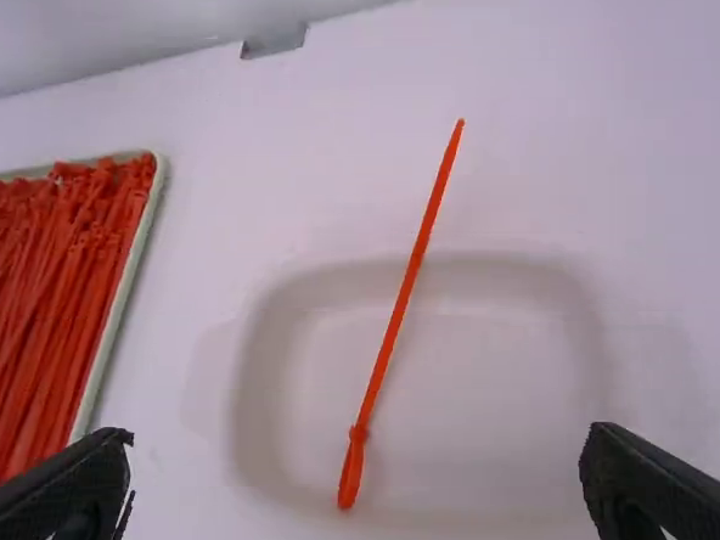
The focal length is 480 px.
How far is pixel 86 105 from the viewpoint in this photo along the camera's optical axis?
0.486 meters

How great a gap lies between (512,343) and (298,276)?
4.81 inches

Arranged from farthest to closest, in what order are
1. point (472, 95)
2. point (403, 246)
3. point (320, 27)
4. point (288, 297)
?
point (320, 27) > point (472, 95) > point (403, 246) > point (288, 297)

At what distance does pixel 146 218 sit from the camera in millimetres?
369

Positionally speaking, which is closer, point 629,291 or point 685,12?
point 629,291

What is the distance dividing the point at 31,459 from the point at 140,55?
1.350 feet

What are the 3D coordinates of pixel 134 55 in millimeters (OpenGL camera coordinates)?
(-243, 231, -510)

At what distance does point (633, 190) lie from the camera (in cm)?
27.4

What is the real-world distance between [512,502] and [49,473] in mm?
202

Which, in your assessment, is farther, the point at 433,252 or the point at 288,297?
the point at 288,297

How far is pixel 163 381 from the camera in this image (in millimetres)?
309

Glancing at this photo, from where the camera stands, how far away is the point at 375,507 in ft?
0.769

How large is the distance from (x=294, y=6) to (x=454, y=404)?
0.390m

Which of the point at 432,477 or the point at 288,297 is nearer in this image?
the point at 432,477

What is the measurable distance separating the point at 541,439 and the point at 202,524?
0.187 m

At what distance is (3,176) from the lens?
45.9 centimetres

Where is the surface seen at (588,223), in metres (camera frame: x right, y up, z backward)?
(0.130, 0.027, -0.273)

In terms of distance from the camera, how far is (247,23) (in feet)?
1.534

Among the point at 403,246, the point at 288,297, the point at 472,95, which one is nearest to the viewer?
the point at 288,297

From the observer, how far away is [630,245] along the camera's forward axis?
260 millimetres

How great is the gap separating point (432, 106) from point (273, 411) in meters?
0.238

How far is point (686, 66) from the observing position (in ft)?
0.990

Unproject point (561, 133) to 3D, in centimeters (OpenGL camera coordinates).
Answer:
(12.9, 8.7, -30.6)
